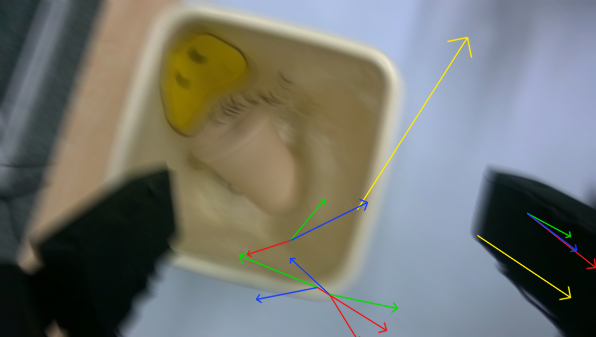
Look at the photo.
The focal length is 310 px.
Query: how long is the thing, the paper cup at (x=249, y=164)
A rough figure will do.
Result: 9 cm.
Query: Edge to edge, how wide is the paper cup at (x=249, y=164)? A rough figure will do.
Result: 6 cm.
